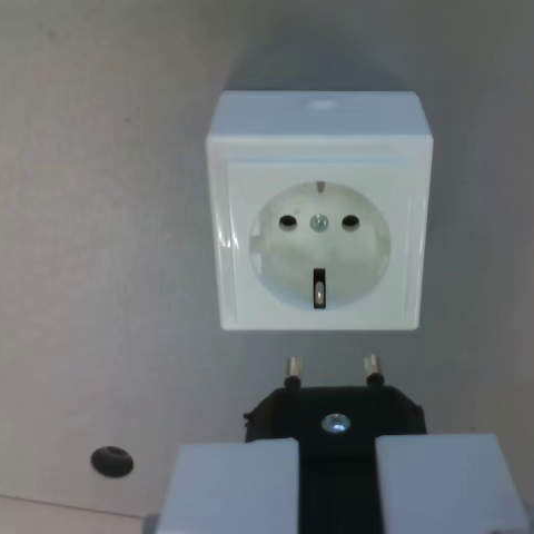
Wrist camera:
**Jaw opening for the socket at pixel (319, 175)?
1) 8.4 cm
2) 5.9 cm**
2) 5.9 cm

